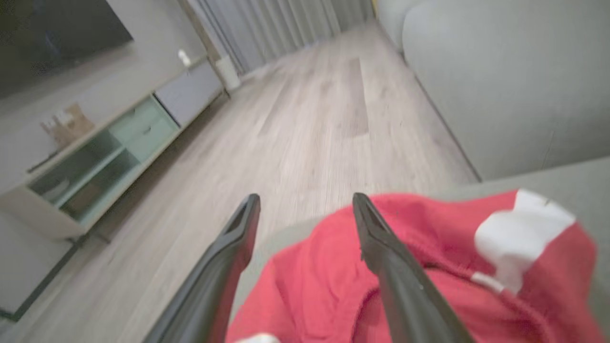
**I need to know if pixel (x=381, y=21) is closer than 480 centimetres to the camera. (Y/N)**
Y

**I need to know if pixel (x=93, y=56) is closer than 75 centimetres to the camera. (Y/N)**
N

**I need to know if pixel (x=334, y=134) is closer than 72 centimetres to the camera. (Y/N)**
N

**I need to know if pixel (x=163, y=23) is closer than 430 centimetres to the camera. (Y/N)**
Y

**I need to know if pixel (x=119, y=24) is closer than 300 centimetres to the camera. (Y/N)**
Y

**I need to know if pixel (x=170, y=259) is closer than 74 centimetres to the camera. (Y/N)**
N

